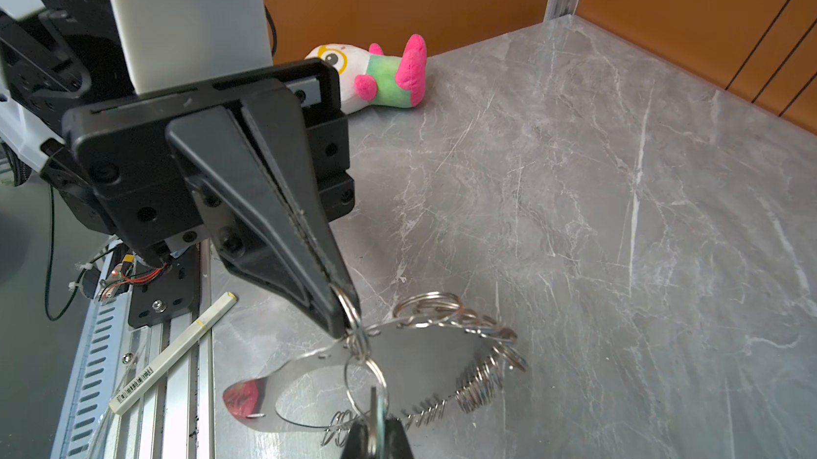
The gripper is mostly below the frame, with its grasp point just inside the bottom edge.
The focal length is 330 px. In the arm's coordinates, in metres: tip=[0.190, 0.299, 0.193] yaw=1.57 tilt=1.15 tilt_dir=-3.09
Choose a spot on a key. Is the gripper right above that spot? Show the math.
Key: at (378, 418)
Going straight down, the gripper lands at: (379, 438)
Offset right in the image ≈ 0.002 m
Offset up in the image ≈ 0.000 m
Image right, in the arm's axes = (cos(yaw), sin(yaw)) = (cos(1.57), sin(1.57)) = (0.001, 1.000)
Image up, in the arm's axes = (-sin(yaw), cos(yaw)) = (-1.000, 0.001)
Move = offset right × image right + offset up × image up = 0.002 × (0.001, 1.000) + 0.000 × (-1.000, 0.001) = (0.000, 0.002) m
New position = tip + move = (0.190, 0.299) + (0.000, 0.002) = (0.190, 0.301) m
Length of the move = √(0.000² + 0.002²) = 0.002 m
Lined up (within 0.02 m)? 0.002 < 0.02, so yes
